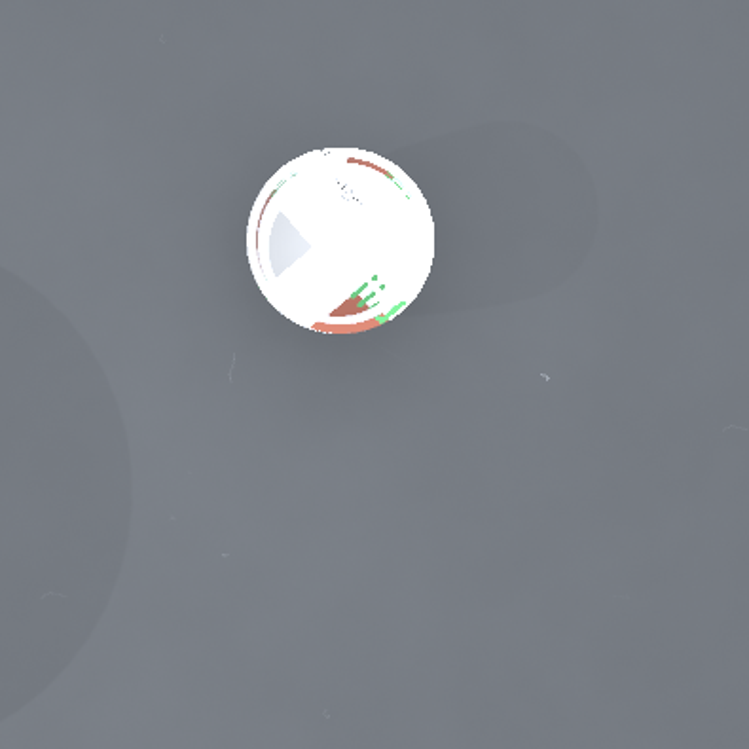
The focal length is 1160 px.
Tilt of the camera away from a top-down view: 5°
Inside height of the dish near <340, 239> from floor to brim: 14 mm
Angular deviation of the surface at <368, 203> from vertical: 90°
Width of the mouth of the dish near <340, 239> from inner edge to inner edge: 48 mm
